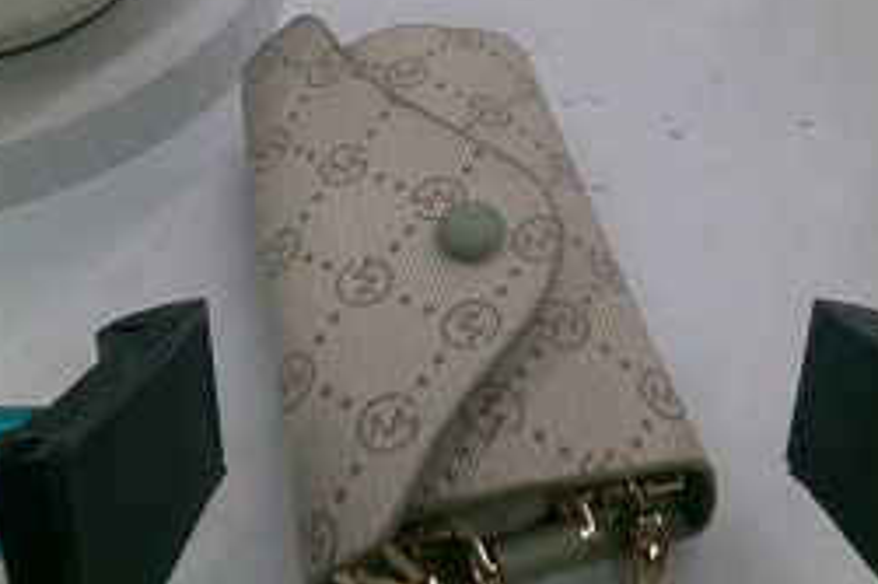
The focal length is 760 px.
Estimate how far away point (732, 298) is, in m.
0.15
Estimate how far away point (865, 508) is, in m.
0.09
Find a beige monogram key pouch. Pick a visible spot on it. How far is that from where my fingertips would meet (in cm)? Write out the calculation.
Where the fingertips would meet: at (502, 386), depth ~ 11.4 cm
Beige monogram key pouch: at (494, 456), depth ~ 10.1 cm
Forward = object depth - fingertip depth = 10.1 - 11.4 = -1.3 cm
Right of the fingertips ~ -0.2 cm
Down from the fingertips ~ 0.9 cm
Straight-line distance = sqrt(forward**2 + right**2 + down**2) = sqrt((-1.3)**2 + (-0.2)**2 + 0.9**2) = 1.6 cm
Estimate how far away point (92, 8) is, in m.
0.17
